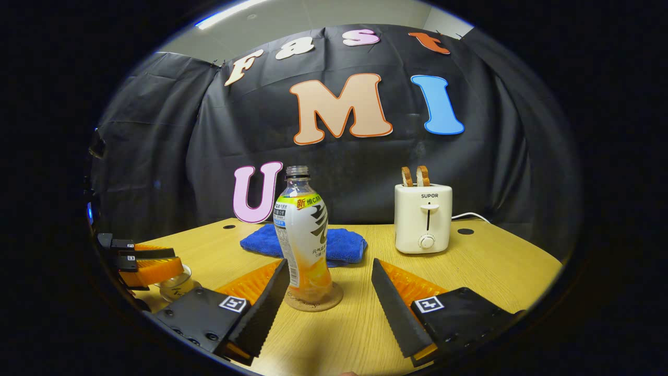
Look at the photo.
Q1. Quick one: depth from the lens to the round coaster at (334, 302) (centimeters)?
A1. roughly 17.7 cm

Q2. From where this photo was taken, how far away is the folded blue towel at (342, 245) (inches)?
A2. roughly 12.0 in

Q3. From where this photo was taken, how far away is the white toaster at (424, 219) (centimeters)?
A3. roughly 26.9 cm

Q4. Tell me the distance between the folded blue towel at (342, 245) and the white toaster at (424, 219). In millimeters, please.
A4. roughly 164 mm

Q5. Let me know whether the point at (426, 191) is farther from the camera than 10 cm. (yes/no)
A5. yes

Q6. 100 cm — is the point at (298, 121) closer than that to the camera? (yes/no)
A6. yes

